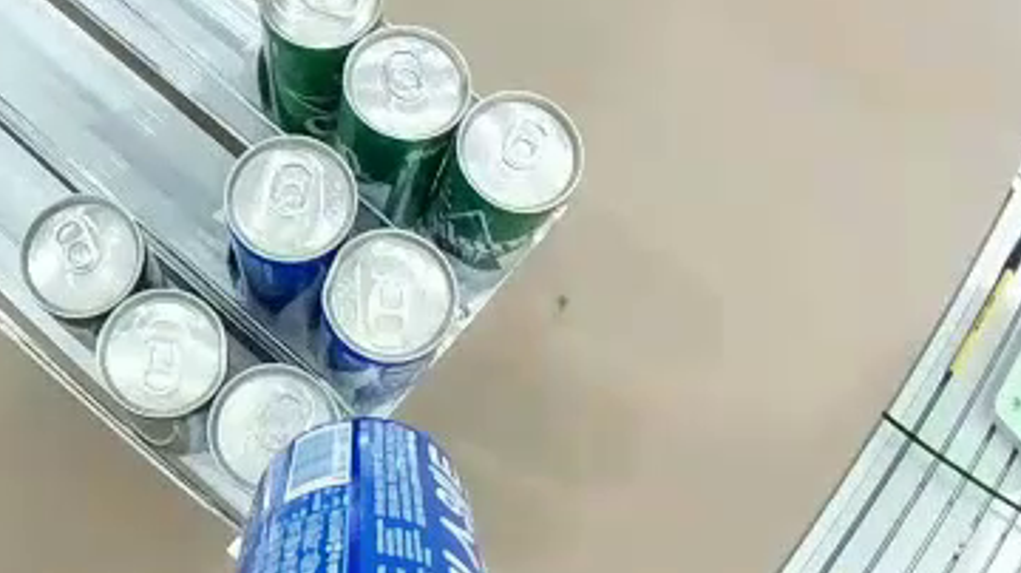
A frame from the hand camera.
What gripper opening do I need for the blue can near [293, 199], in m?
0.049 m
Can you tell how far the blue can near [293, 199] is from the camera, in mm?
389 mm
